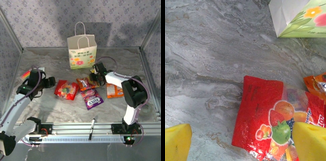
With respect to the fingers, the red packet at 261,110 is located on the right.
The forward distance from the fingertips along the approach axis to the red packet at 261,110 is 11 cm.
